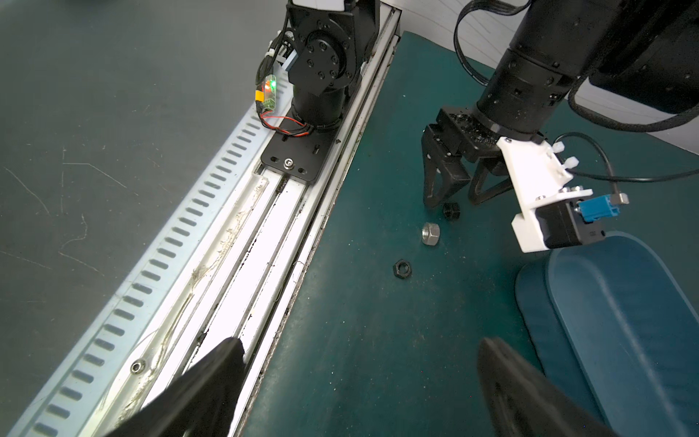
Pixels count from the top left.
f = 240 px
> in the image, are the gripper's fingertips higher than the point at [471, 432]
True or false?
True.
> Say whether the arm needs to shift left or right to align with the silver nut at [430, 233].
right
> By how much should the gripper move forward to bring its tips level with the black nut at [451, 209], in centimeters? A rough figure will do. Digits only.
24
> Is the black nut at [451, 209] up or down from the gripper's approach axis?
down
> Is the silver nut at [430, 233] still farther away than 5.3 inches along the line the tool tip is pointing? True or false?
True.
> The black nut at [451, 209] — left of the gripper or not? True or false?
False.
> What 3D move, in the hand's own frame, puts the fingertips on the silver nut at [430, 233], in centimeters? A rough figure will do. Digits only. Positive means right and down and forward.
(9, 7, 20)
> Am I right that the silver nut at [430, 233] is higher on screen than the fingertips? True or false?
True.
